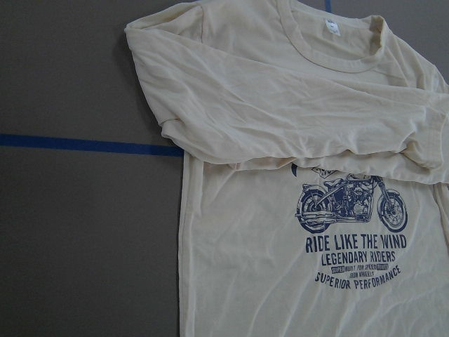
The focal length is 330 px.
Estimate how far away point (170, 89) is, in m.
0.33
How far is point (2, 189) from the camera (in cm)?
25.9
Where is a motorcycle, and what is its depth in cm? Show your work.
Position in the image: (344, 200)
Edge pixels: (350, 174), (351, 221)
Apparent span = √((351 − 350)² + (221 − 174)²) = 47 px
Actual span ≈ 5.8 cm
Distance from the camera = focal length × actual span / apparent span = 330 × 5.8 / 47 = 40.7 cm
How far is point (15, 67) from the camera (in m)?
0.28
